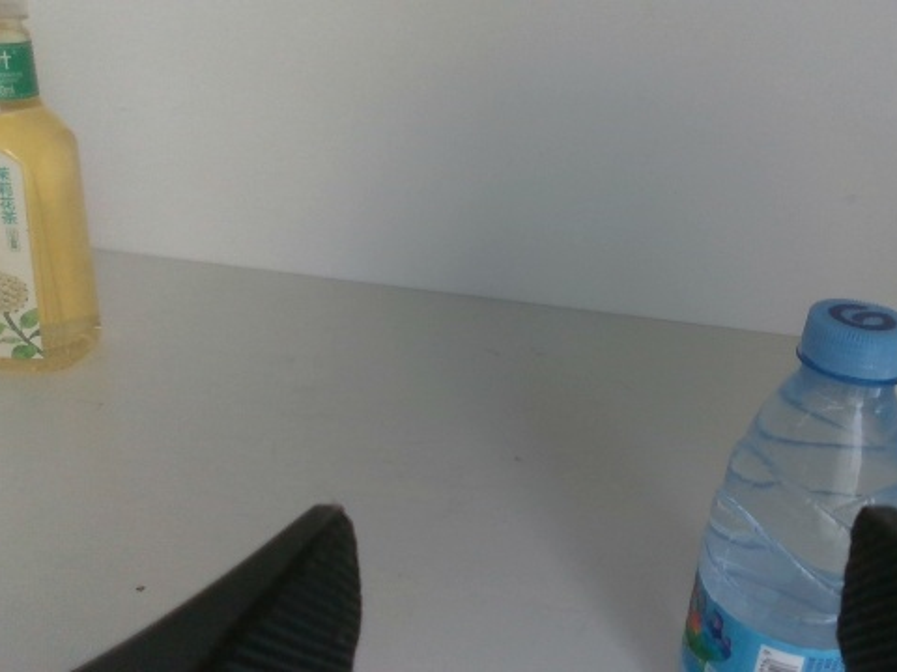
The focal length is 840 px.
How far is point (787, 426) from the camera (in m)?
0.25
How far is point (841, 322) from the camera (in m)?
0.24
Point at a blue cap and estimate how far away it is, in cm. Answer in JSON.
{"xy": [858, 335], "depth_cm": 23.5}
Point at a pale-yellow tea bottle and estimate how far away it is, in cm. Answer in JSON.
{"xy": [28, 262], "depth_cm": 45.5}
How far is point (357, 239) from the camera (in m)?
0.65
